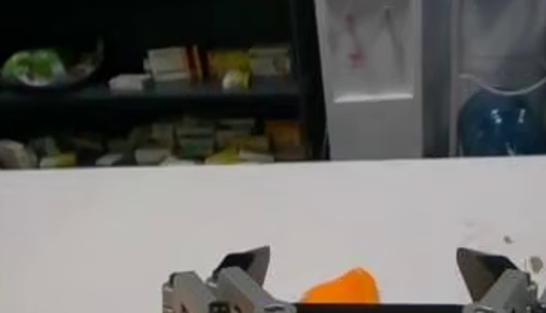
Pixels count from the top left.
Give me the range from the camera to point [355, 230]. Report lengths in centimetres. about 39.1 centimetres
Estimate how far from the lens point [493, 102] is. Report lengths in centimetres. about 150.2 centimetres
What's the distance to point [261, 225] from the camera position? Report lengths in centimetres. about 41.6 centimetres
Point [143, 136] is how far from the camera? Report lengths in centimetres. about 202.1 centimetres
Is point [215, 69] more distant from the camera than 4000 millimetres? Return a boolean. false
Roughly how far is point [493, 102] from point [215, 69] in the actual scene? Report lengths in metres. about 0.953 metres
